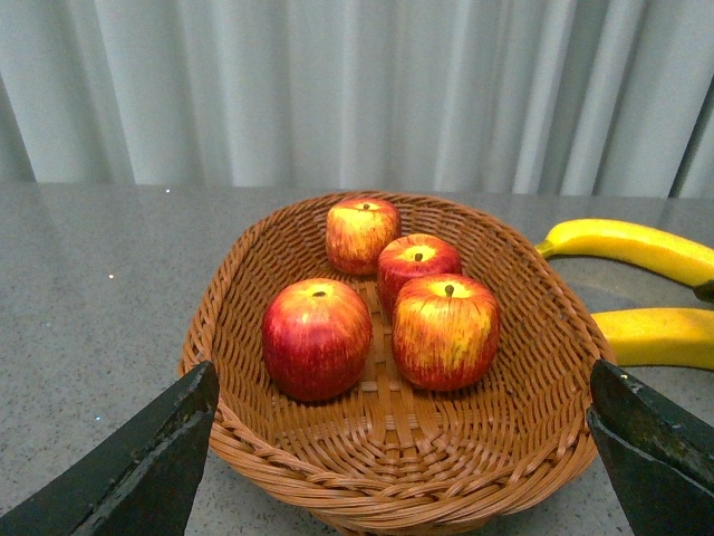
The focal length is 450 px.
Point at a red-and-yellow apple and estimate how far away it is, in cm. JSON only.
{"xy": [447, 315], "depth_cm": 26.0}
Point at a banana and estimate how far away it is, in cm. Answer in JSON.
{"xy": [667, 335], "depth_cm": 32.4}
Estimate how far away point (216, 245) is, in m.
0.50
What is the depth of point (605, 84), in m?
0.60
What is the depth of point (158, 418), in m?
0.08
